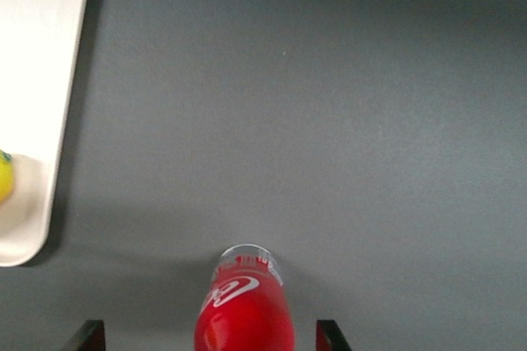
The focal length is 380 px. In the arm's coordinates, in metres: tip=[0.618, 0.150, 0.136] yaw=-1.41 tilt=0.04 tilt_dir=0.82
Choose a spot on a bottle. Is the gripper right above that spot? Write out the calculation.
Bottle: pixel (245, 341)
Spot straight below the gripper: (214, 290)
Gap right in the picture ≈ 0.015 m
Gap up in the picture ≈ -0.008 m
Picture right, in the arm's axes = (cos(yaw), sin(yaw)) = (cos(-1.41), sin(-1.41)) = (0.160, -0.987)
Picture up, in the arm's axes = (-sin(yaw), cos(yaw)) = (0.987, 0.160)
Move = gap right × picture right + gap up × picture up = 0.015 × (0.160, -0.987) + (-0.008) × (0.987, 0.160) = (-0.005, -0.016) m
Target = tip + move = (0.618, 0.150) + (-0.005, -0.016) = (0.613, 0.134) m
Distance to move = √((-0.005)² + (-0.016)²) = 0.017 m
Lined up (within 0.02 m)? 0.017 < 0.02, so yes
